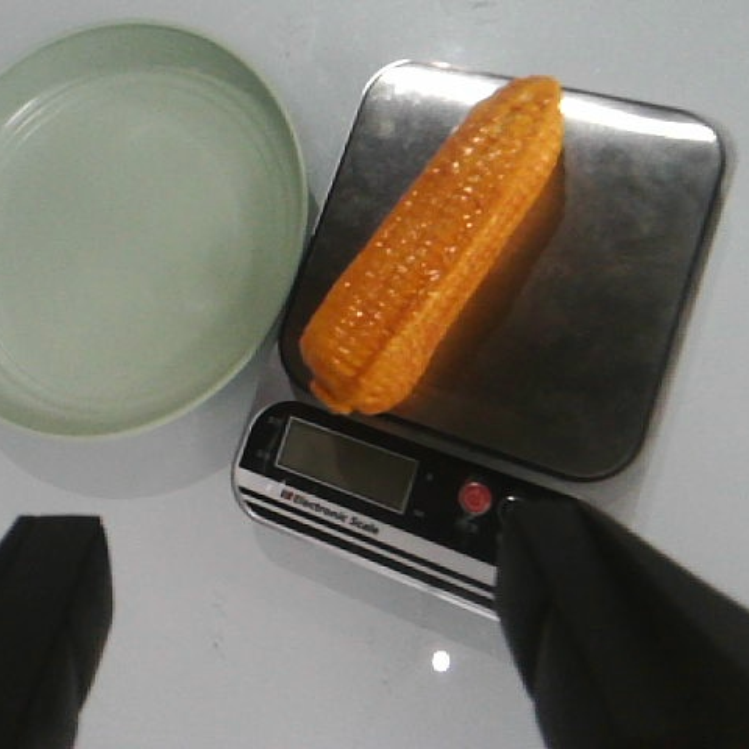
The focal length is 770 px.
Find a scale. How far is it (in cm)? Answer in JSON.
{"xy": [545, 383], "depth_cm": 27.4}
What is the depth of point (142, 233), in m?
0.359
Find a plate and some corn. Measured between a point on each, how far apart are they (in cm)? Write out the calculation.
Plate: pixel (108, 230), depth ≈ 36.4 cm
Corn: pixel (381, 320), depth ≈ 25.3 cm
Difference across the image ≈ 12.5 cm
Depth difference = 36.4 - 25.3 = 11.1 cm
Distance = √(difference across the image² + depth difference²) = √(12.5² + 11.1²) = 16.7 cm
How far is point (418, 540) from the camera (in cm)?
29.0
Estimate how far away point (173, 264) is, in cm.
35.2
